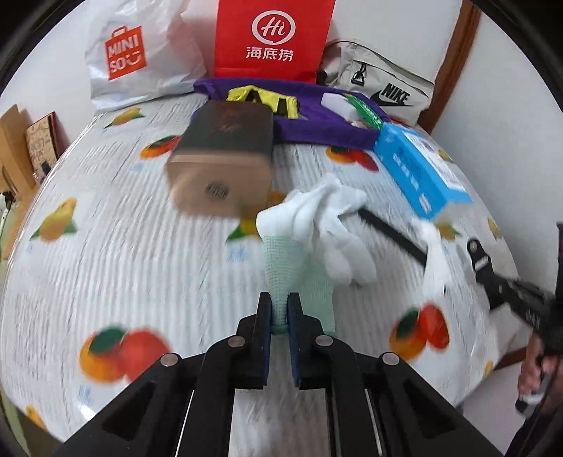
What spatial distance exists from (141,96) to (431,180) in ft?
1.641

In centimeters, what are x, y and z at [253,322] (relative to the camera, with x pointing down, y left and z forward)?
(3.5, 1.1, 9.2)

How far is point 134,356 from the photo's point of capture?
0.109 m

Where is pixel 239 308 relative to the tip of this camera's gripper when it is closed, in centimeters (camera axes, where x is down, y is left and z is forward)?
(1.0, 2.7, 1.4)

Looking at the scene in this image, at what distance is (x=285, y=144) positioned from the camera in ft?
0.858

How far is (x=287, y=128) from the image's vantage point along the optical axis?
23.9 centimetres

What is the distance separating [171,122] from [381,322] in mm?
367

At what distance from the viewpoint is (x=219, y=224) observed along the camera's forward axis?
17.9cm

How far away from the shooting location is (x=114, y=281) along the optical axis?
5.24 inches

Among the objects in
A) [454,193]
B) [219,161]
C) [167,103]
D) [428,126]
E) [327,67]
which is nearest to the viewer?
[219,161]

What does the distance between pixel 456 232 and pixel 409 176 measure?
0.116 meters

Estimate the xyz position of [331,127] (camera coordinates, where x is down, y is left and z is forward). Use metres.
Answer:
(-0.156, -0.072, 0.251)

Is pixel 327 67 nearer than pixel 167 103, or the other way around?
pixel 167 103

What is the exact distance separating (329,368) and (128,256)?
0.165m

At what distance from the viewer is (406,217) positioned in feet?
0.759

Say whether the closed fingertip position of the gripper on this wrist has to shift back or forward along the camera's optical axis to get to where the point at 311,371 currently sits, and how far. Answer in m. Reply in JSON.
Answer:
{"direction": "back", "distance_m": 0.067}

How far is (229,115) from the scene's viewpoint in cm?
17.1

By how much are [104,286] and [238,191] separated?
13.4 centimetres

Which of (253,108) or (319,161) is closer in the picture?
(253,108)

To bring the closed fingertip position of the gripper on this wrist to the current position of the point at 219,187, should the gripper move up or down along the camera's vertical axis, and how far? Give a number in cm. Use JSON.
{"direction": "up", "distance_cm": 7.7}

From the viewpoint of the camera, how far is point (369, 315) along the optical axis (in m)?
0.156

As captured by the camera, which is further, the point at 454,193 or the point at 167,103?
the point at 167,103

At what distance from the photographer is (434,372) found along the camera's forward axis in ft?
0.430

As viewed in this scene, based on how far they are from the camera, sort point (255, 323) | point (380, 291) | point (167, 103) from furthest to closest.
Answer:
point (167, 103)
point (380, 291)
point (255, 323)

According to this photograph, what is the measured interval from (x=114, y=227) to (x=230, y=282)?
0.406 ft

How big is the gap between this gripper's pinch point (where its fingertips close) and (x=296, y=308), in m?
0.032

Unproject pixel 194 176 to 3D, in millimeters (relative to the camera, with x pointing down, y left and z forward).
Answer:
(-49, 60, 143)
